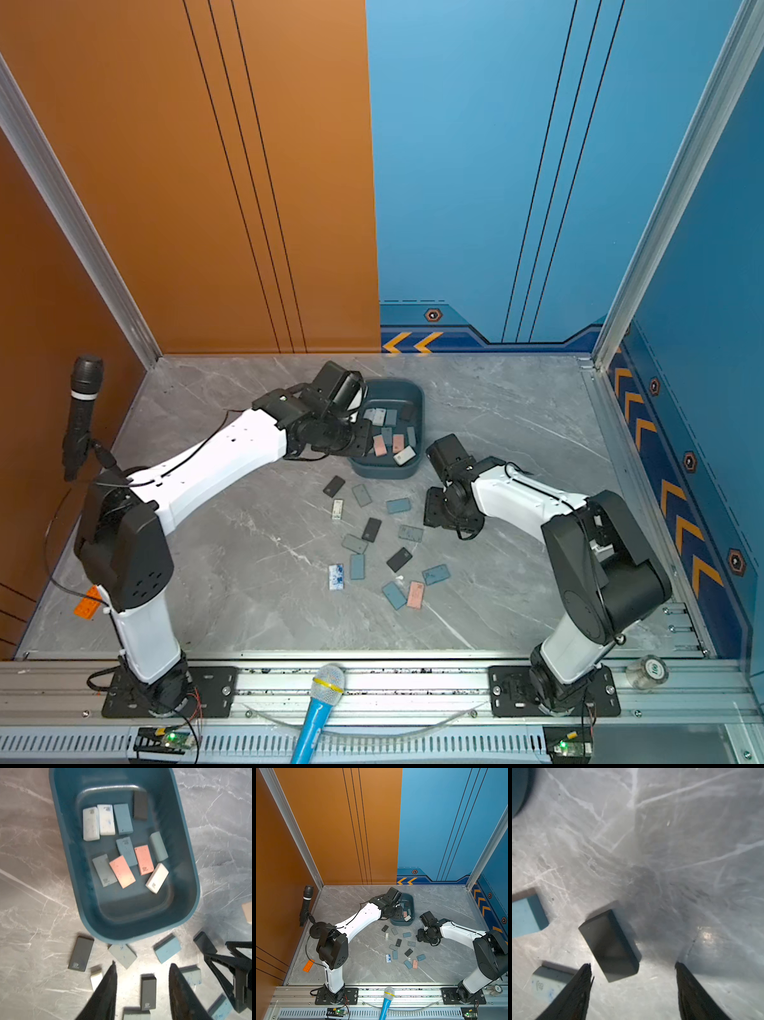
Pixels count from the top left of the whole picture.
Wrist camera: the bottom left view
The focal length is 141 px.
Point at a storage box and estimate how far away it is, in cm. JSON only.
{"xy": [65, 833], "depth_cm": 16.4}
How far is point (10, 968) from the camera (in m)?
0.199
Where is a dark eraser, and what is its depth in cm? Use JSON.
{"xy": [148, 993], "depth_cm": 23.3}
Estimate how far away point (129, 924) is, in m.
0.230
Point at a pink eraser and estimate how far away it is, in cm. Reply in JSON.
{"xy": [144, 859], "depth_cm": 24.3}
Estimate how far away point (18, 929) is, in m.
0.204
